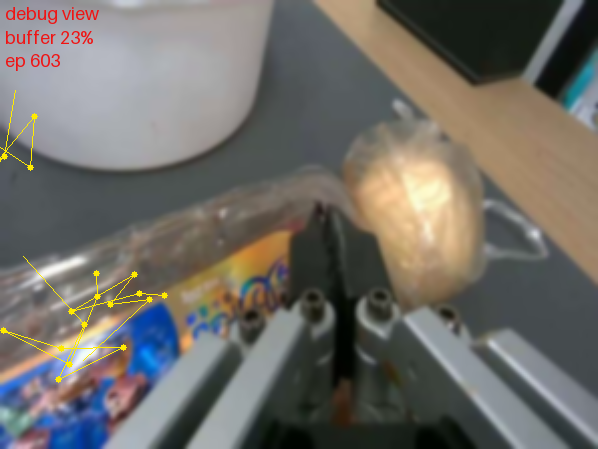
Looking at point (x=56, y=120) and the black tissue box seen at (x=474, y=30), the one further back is the black tissue box seen at (x=474, y=30).
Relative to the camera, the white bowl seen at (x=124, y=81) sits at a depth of 15.4 cm.
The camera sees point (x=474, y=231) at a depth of 16.3 cm.
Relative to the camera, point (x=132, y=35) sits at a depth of 14.0 cm.
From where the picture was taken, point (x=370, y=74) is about 32.8 cm away.
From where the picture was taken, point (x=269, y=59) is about 30.8 cm away.
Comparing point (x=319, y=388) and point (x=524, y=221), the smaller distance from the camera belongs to point (x=319, y=388).
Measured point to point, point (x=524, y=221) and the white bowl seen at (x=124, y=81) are 27.7 cm apart.
